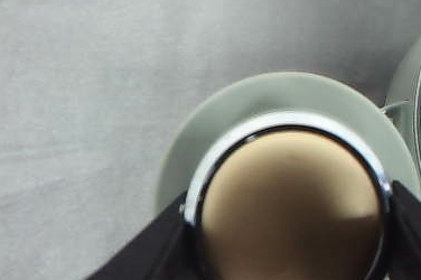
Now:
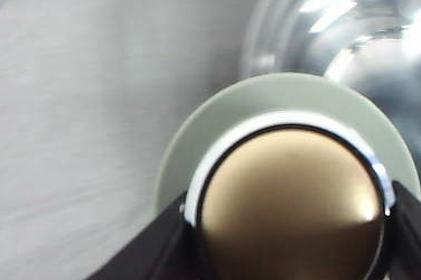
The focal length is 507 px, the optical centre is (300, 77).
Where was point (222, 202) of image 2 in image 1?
moved
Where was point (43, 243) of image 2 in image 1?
hidden
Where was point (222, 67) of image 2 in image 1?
[365, 67]
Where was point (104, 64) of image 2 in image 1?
[254, 45]
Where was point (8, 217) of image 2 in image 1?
[148, 172]
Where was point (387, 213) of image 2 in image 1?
on the gripper
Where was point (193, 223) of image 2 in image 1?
on the gripper
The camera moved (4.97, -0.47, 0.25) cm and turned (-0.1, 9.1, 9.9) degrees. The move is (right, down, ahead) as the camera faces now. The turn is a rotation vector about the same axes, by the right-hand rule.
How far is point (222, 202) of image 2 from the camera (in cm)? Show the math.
Same point in image 1: it moved, so can't triangulate
Depth ≈ 10.5 cm
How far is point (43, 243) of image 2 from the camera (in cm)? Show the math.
Same point in image 1: hidden, so can't triangulate
Depth ≈ 38.4 cm
